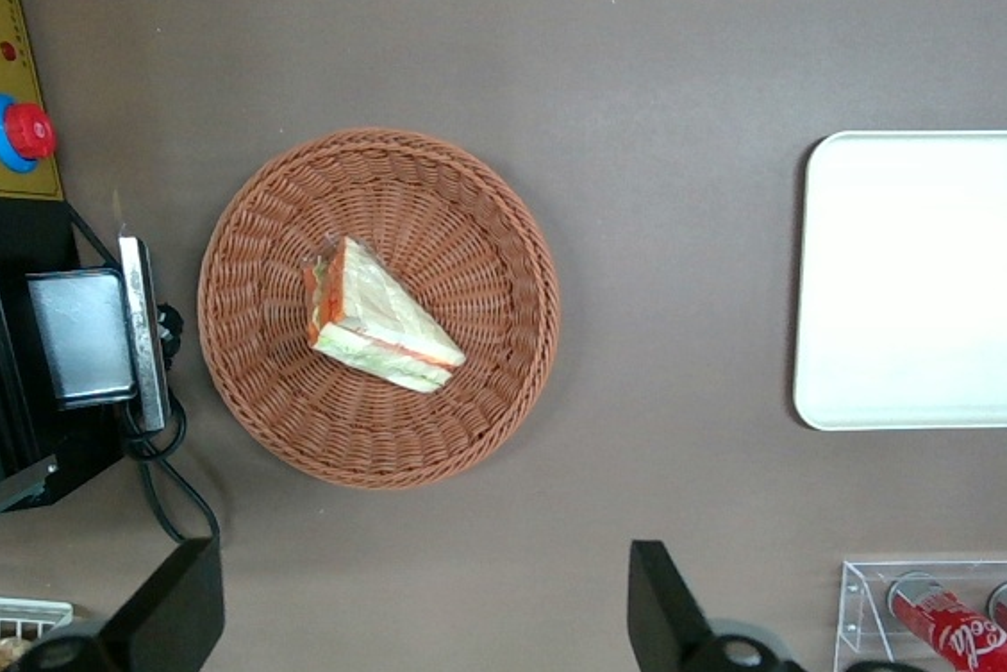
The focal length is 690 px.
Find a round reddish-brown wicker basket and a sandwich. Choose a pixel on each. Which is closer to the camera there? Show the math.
Round reddish-brown wicker basket: pixel (263, 388), depth ~ 59.0 cm
Sandwich: pixel (377, 319), depth ~ 50.5 cm
Comparison: 50.5 < 59.0
Closer: sandwich
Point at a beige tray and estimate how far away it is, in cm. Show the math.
Position in the image: (927, 274)
Opposite edges: (920, 133), (920, 428)
Size in pixels = 428 - 133 = 295 px
True size ~ 26.5 cm
Depth = focal length * true size / size in pixels = 690 * 26.5 / 295 = 62.0 cm
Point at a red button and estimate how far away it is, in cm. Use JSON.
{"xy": [18, 129], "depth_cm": 51.6}
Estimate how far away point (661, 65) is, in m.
0.586
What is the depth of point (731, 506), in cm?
64.7
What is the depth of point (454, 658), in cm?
66.6
